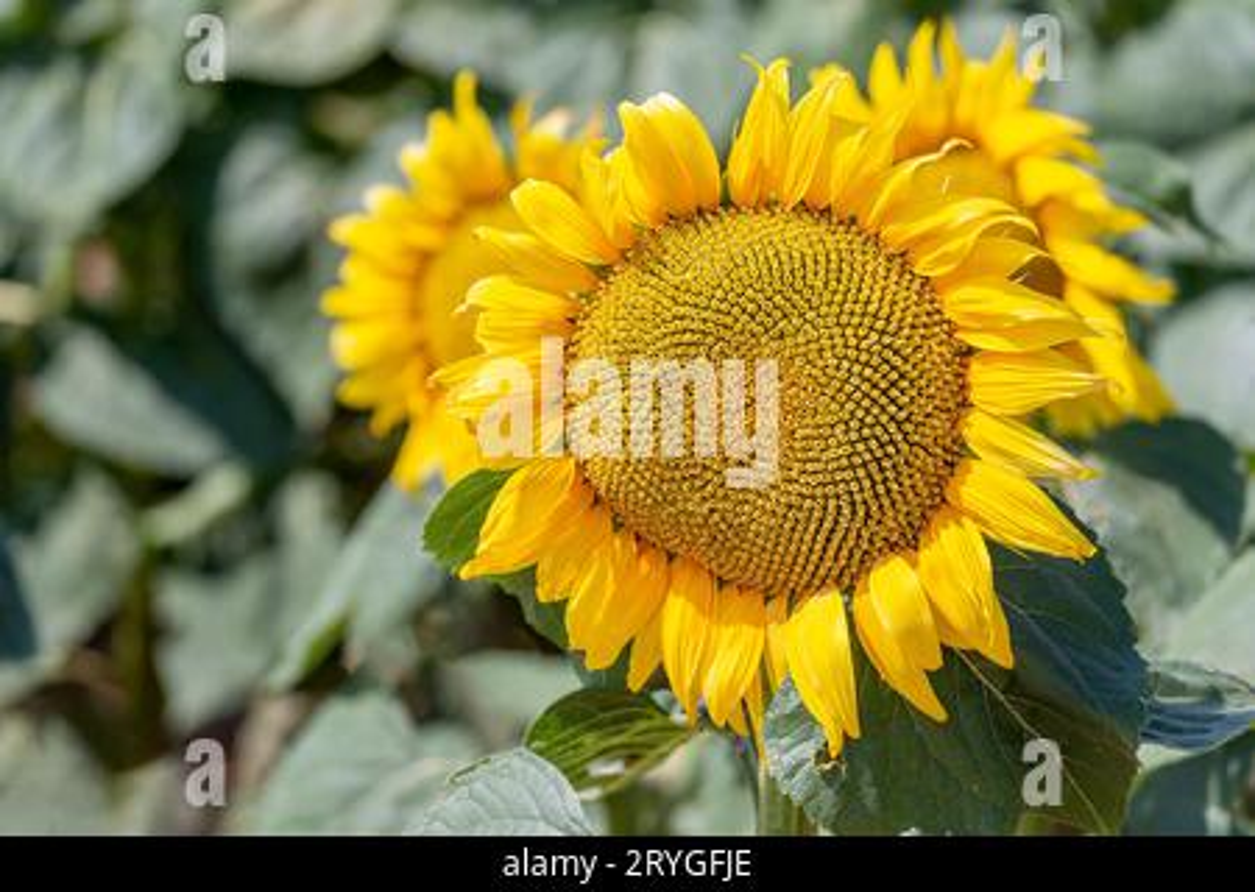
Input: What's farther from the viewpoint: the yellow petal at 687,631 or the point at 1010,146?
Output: The point at 1010,146, I'd say.
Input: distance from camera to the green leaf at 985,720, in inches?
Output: That's 52.7 inches.
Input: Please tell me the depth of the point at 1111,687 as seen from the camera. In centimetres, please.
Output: It's 132.7 centimetres away.
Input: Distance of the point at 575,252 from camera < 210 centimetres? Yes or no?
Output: yes
